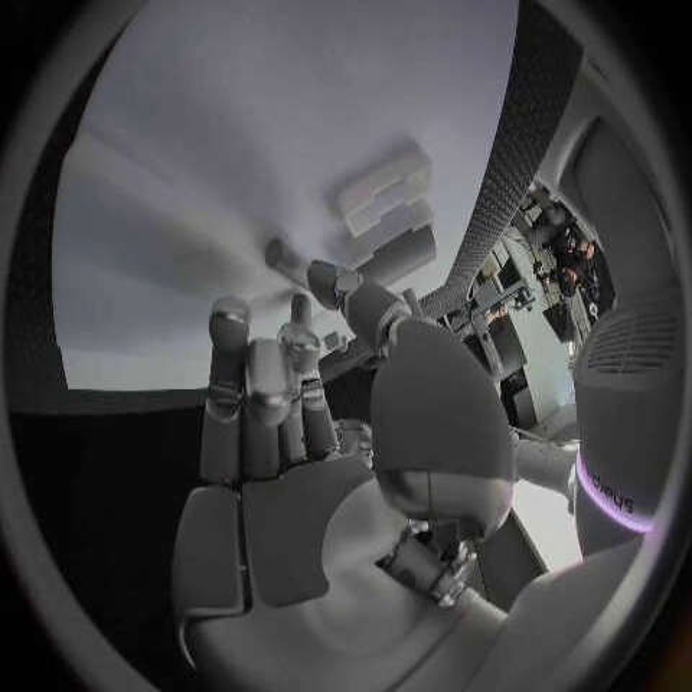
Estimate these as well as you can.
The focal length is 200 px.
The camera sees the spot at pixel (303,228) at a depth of 0.107 m.
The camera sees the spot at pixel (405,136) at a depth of 0.073 m.
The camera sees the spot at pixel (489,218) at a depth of 0.178 m.
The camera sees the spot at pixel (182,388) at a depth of 0.210 m.
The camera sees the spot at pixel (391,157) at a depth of 0.083 m.
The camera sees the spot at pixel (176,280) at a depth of 0.089 m.
